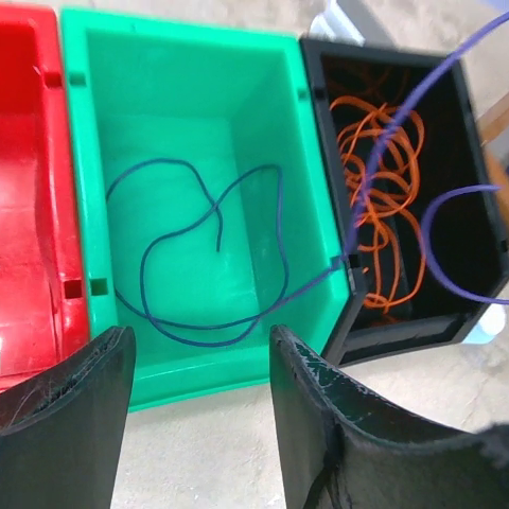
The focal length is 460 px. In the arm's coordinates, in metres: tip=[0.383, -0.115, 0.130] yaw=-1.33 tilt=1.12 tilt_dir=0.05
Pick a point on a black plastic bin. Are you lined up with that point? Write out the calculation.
Black plastic bin: at (437, 317)
Where the gripper would land, going straight down: (133, 353)
Offset right in the image ≈ 0.182 m
Offset up in the image ≈ 0.023 m
Image right, in the arm's axes = (cos(yaw), sin(yaw)) = (cos(-1.33), sin(-1.33)) = (0.238, -0.971)
Image up, in the arm's axes = (-sin(yaw), cos(yaw)) = (0.971, 0.238)
Move = offset right * image right + offset up * image up = 0.182 * (0.238, -0.971) + 0.023 * (0.971, 0.238) = (0.066, -0.171) m
New position = tip + move = (0.383, -0.115) + (0.066, -0.171) = (0.449, -0.286) m
Distance to move = sqrt(0.066^2 + (-0.171)^2) = 0.183 m
Lined up (within 0.02 m)? 0.183 >= 0.02, so no
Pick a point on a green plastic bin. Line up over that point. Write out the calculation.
Green plastic bin: at (188, 92)
Where the gripper would land, going straight down: (133, 353)
Offset right in the image ≈ 0.017 m
Offset up in the image ≈ 0.145 m
Image right, in the arm's axes = (cos(yaw), sin(yaw)) = (cos(-1.33), sin(-1.33)) = (0.238, -0.971)
Image up, in the arm's axes = (-sin(yaw), cos(yaw)) = (0.971, 0.238)
Move = offset right * image right + offset up * image up = 0.017 * (0.238, -0.971) + 0.145 * (0.971, 0.238) = (0.145, 0.018) m
New position = tip + move = (0.383, -0.115) + (0.145, 0.018) = (0.528, -0.097) m
Distance to move = sqrt(0.145^2 + 0.018^2) = 0.146 m
Lined up to begin with (within 0.02 m)? 0.146 >= 0.02, so no
